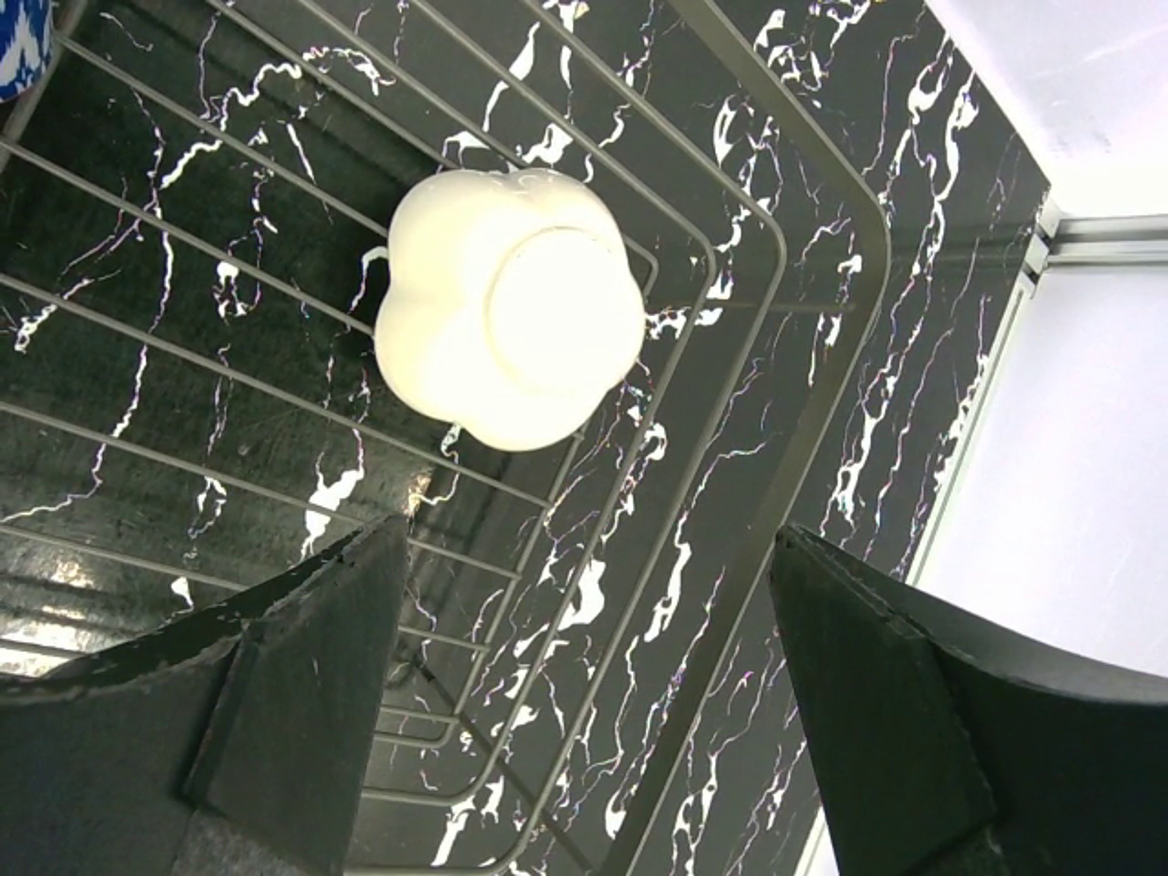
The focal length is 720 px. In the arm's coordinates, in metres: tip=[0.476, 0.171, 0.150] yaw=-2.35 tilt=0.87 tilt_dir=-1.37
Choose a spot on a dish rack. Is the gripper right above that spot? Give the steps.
Dish rack: pixel (435, 738)
Spot straight below the gripper: (382, 444)
Offset right in the picture ≈ 0.016 m
Offset up in the picture ≈ -0.127 m
Picture right, in the arm's axes = (cos(yaw), sin(yaw)) = (cos(-2.35), sin(-2.35)) = (-0.703, -0.711)
Picture up, in the arm's axes = (-sin(yaw), cos(yaw)) = (0.711, -0.703)
Move = offset right · picture right + offset up · picture up = 0.016 · (-0.703, -0.711) + (-0.127) · (0.711, -0.703) = (-0.102, 0.078) m
New position = tip + move = (0.476, 0.171) + (-0.102, 0.078) = (0.374, 0.249) m
Distance to move = √((-0.102)² + 0.078²) = 0.128 m
Lined up (within 0.02 m)? 0.128 ≥ 0.02, so no
